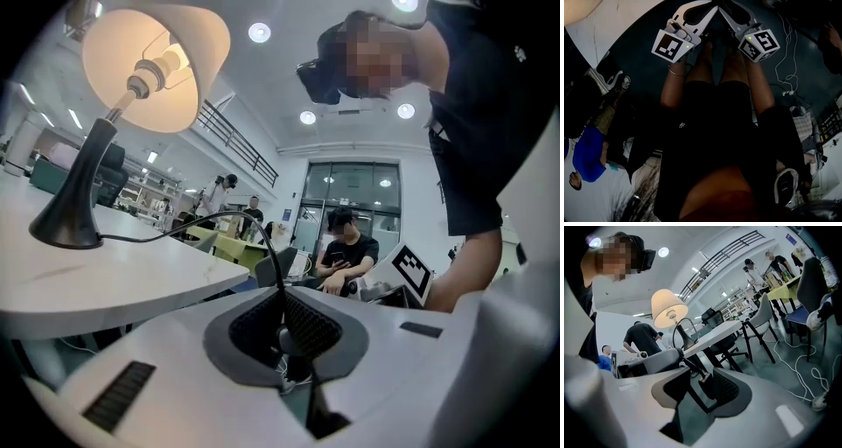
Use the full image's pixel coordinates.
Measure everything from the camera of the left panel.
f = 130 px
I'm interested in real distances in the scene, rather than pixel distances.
The point at <243, 128> from the point at <311, 213>, distance? -> ~3.64 metres
How far does the point at <291, 159> sit from the point at <334, 201>? -> Straight line: 2.56 metres.
Distance, the point at <348, 149> to the point at <372, 190>? -> About 1.70 metres, straight-line.
What's the depth of the point at <291, 159> in this frame? -> 5.25 metres.
